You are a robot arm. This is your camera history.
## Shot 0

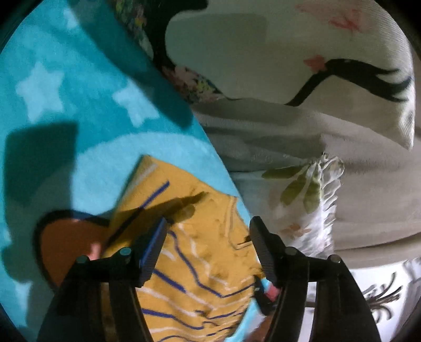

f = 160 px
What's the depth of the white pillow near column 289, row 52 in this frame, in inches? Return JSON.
{"result_in": 2.6}
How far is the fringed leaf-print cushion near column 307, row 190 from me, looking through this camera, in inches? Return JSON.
{"result_in": 8.9}
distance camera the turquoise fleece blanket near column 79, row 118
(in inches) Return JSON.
{"result_in": 3.9}
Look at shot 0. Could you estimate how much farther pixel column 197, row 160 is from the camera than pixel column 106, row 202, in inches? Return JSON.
{"result_in": 3.9}
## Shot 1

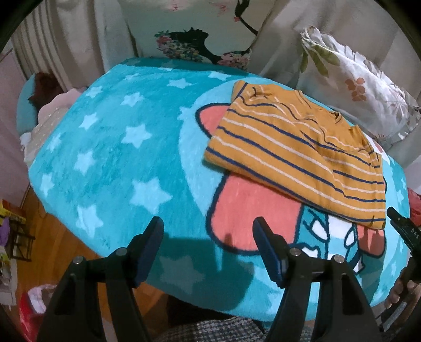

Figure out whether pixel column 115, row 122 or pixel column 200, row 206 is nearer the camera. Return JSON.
{"result": "pixel column 200, row 206"}
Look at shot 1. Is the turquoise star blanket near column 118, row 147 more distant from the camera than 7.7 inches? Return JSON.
{"result": true}
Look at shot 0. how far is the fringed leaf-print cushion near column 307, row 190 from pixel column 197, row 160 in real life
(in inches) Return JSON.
{"result_in": 7.2}
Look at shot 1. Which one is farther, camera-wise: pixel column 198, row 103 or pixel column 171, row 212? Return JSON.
{"result": "pixel column 198, row 103"}
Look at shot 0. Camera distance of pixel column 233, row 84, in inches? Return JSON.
{"result_in": 5.1}
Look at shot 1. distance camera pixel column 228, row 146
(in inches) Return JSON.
{"result_in": 8.6}
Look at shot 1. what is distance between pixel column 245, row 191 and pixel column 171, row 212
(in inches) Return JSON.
{"result_in": 4.2}
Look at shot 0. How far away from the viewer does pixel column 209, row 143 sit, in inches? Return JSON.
{"result_in": 9.6}
